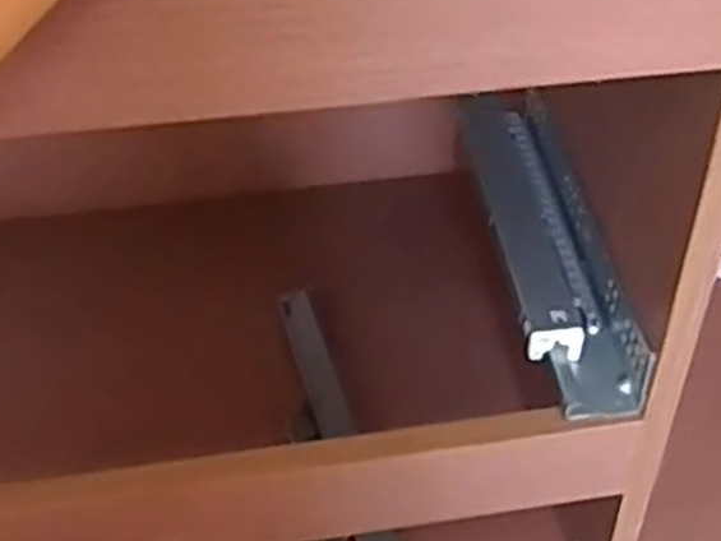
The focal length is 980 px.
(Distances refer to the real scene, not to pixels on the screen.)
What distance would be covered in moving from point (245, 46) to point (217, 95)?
22 mm

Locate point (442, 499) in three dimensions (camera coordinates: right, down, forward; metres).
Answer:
(0.047, 0.131, 0.550)

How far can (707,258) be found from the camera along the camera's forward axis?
445mm

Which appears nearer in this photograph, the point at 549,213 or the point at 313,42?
the point at 313,42

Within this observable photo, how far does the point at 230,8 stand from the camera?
13.24 inches

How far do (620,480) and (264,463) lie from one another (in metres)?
0.21

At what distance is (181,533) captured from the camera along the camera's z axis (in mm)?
545

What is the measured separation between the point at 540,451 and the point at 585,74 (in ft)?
0.79

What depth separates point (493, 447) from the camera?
529 mm

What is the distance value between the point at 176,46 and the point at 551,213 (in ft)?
1.13

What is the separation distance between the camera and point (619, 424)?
52.7 cm

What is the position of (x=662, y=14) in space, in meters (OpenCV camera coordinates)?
(0.110, -0.093, 0.351)

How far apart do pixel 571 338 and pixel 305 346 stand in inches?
15.34

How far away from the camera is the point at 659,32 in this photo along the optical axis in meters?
0.36

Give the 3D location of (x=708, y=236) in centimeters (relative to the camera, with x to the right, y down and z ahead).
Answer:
(15.8, -1.6, 43.2)

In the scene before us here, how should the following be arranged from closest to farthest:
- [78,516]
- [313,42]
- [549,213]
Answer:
[313,42] → [78,516] → [549,213]

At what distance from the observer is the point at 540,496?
570 millimetres

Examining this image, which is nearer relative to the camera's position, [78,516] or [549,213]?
[78,516]

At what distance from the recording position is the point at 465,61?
1.170 ft

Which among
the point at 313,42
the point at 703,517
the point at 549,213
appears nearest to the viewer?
the point at 313,42

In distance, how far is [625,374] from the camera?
54.0cm

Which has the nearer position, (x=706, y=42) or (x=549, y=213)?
(x=706, y=42)

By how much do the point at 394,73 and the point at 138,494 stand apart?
289 mm
